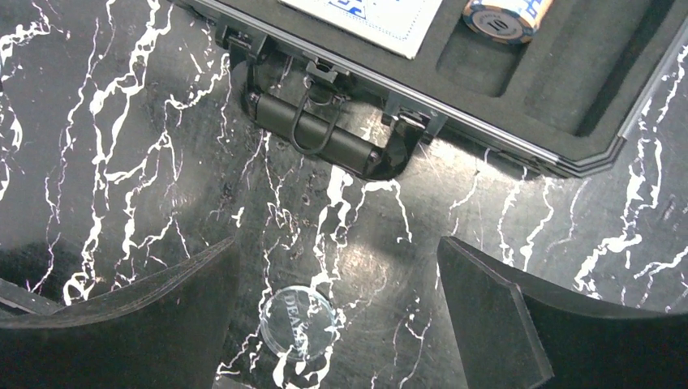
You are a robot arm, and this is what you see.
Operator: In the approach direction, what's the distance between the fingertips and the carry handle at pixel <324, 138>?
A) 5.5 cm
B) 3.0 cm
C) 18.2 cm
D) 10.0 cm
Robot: D) 10.0 cm
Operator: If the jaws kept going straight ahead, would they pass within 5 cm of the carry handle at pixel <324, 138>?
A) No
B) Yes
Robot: B) Yes
